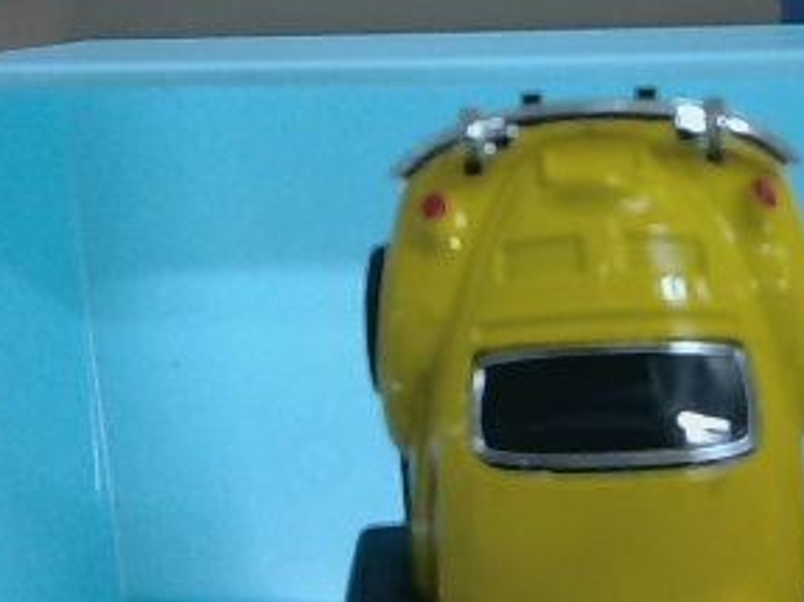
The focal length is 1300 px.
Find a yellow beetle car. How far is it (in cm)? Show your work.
Location: (598, 312)
Edge pixels: (399, 446), (802, 446)
Size in pixels = 802 − 399 = 403 px
Physical size ≈ 3.9 cm
Depth = focal length × physical size / size in pixels = 1300 × 3.9 / 403 = 12.6 cm
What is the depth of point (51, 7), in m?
0.338
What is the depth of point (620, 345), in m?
0.117
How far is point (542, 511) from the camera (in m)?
0.116
